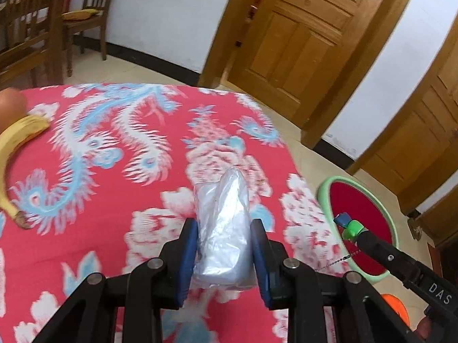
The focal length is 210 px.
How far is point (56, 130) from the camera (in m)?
0.214
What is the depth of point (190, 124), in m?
0.314
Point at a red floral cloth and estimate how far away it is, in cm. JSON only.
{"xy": [103, 186], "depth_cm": 20.0}
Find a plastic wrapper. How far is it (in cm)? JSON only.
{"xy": [225, 250], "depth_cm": 10.3}
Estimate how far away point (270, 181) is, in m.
0.296
